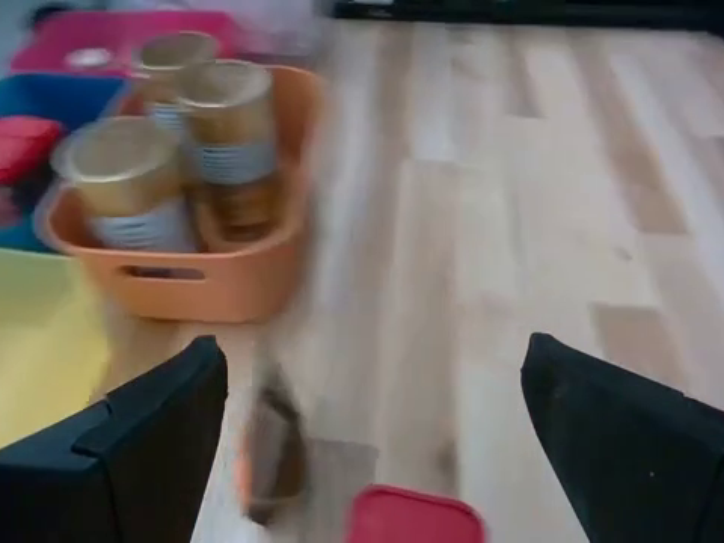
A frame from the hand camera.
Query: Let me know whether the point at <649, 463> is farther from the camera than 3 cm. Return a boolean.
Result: true
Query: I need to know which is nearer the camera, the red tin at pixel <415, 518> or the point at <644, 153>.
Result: the red tin at pixel <415, 518>
